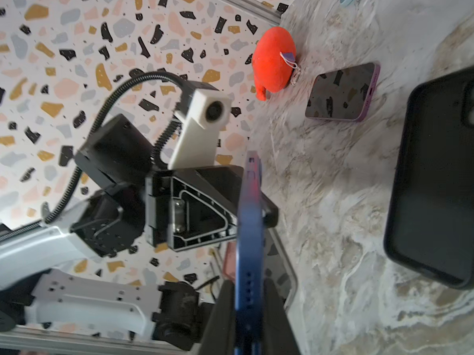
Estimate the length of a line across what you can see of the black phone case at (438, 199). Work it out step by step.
True size ≈ 15.5 cm
Edges: (431, 278), (451, 74)
Apparent size = √((451 − 431)² + (278 − 74)²) = 205 px
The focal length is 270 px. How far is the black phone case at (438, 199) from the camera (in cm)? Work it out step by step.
Distance = focal length × true size ÷ apparent size = 270 × 15.5 ÷ 205 = 20.4 cm
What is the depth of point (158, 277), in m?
0.797
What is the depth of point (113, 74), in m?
0.788
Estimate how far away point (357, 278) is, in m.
0.264
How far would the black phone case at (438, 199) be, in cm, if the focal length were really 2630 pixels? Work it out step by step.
Distance = focal length × true size ÷ apparent size = 2630 × 15.5 ÷ 205 = 198.9 cm
